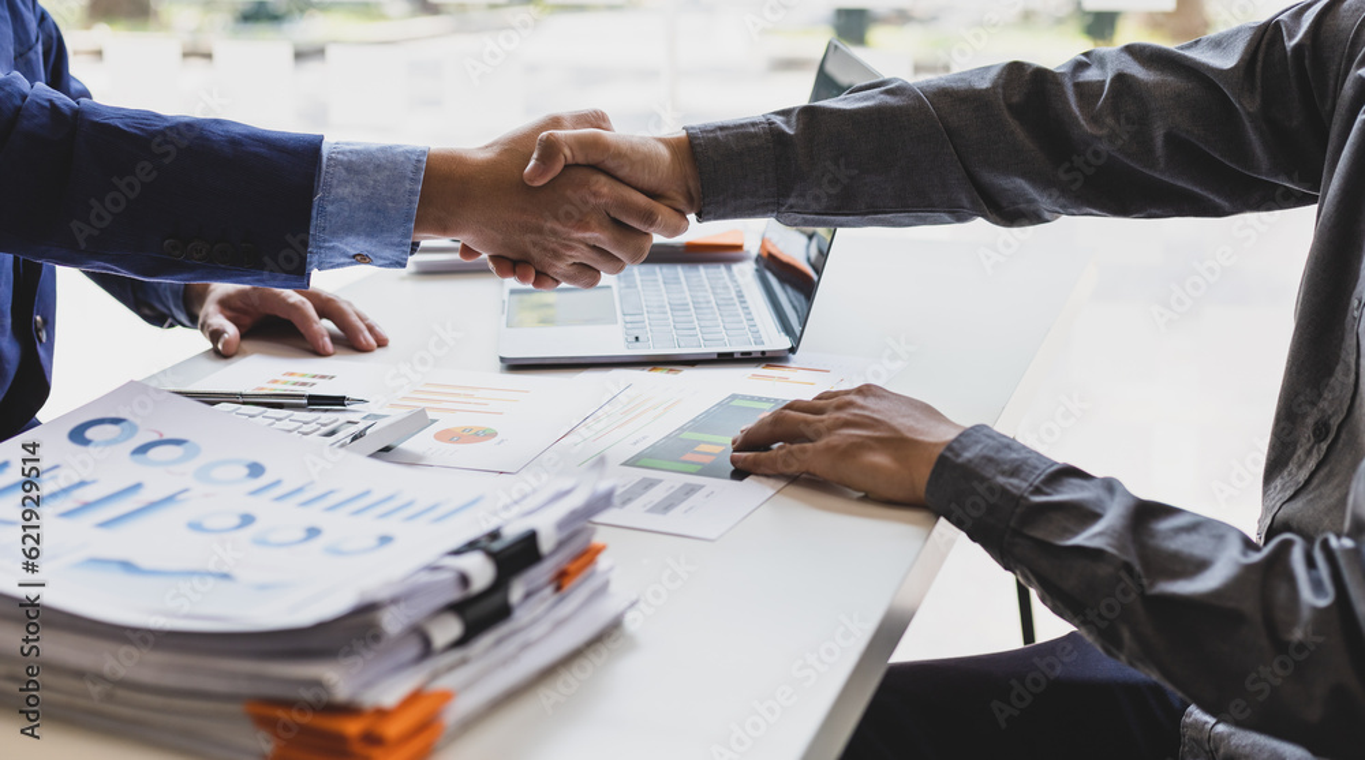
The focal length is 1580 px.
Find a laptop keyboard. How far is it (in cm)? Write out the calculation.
Position in the image: (685, 307)
Edge pixels: (621, 298), (756, 321)
Size in pixels = √((756 - 621)² + (321 - 298)²) = 137 px
Actual size ≈ 11.0 cm
Depth = focal length · actual size / size in pixels = 1580 · 11.0 / 137 = 126.9 cm
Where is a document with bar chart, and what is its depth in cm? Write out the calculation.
Position in the image: (449, 404)
Edge pixels: (195, 384), (580, 420)
Size in pixels = √((580 - 195)² + (420 - 384)²) = 387 px
Actual size ≈ 26.8 cm
Depth = focal length · actual size / size in pixels = 1580 · 26.8 / 387 = 109.4 cm
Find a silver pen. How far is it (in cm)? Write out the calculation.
Position in the image: (270, 399)
Edge pixels: (167, 390), (366, 401)
Size in pixels = √((366 - 167)² + (401 - 390)²) = 199 px
Actual size ≈ 13.5 cm
Depth = focal length · actual size / size in pixels = 1580 · 13.5 / 199 = 107.2 cm
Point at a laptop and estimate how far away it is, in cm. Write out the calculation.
Position in the image: (687, 291)
Edge pixels: (504, 362), (881, 75)
Size in pixels = √((881 - 504)² + (362 - 75)²) = 474 px
Actual size ≈ 37.5 cm
Depth = focal length · actual size / size in pixels = 1580 · 37.5 / 474 = 125.0 cm
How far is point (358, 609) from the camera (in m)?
0.72
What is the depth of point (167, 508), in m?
0.82
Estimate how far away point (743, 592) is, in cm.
85.4
